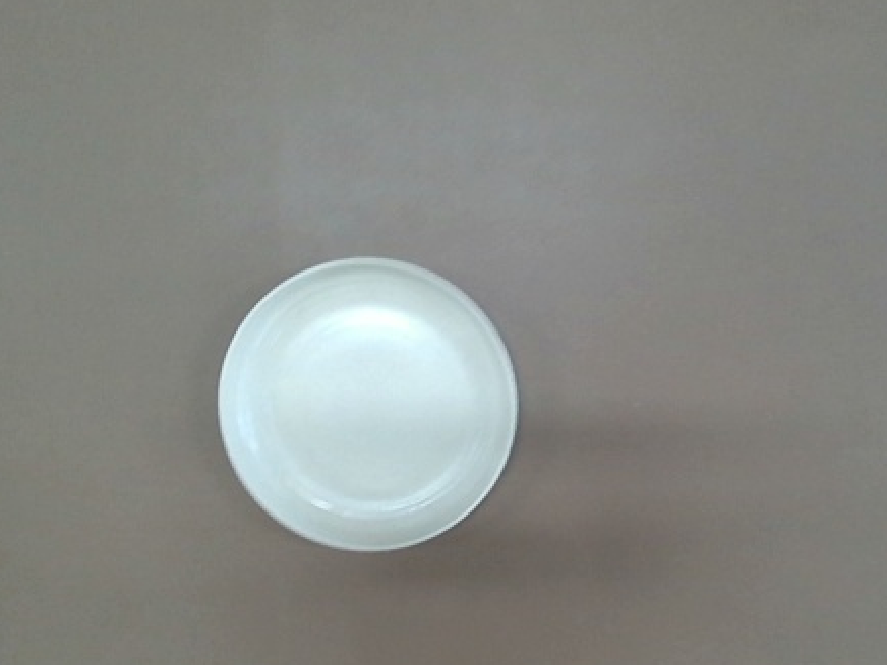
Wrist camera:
Does the beige plate stretch wider than 10 cm?
A. Yes
B. No
Answer: A. Yes
